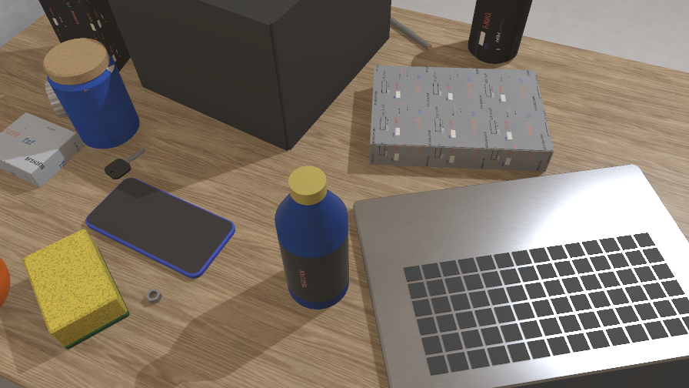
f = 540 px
Q1. is the box at [37, 148] behind the sponge at [74, 289] depth-wise
Return a boolean.
A1. true

Q2. The box at [37, 148] and the sponge at [74, 289]: distance?
A2. 223 millimetres

Q3. What is the distance between the nut at [151, 293] and the spot at [567, 219], measured point to point?
A3. 443 millimetres

Q4. What is the distance between the camera and the nut at [151, 293]?
A4. 543 millimetres

Q5. How far back from the lens is the phone at [161, 227]?
A5. 587 millimetres

Q6. What's the depth to the spot at [73, 342]?
A6. 510 millimetres

